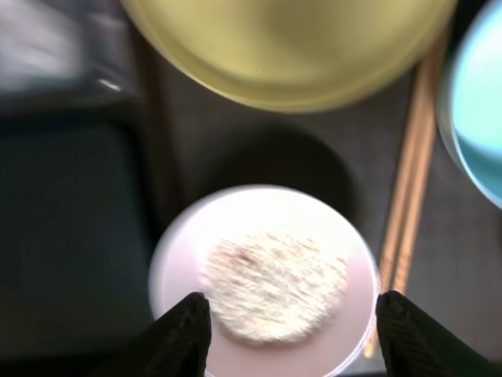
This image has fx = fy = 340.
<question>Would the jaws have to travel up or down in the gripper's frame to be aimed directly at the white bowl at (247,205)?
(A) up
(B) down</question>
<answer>B</answer>
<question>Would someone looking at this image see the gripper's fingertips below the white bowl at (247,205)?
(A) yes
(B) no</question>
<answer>A</answer>
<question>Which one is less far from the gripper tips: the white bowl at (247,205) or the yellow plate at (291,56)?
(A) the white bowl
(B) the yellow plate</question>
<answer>A</answer>
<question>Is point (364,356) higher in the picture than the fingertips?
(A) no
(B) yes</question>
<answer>A</answer>
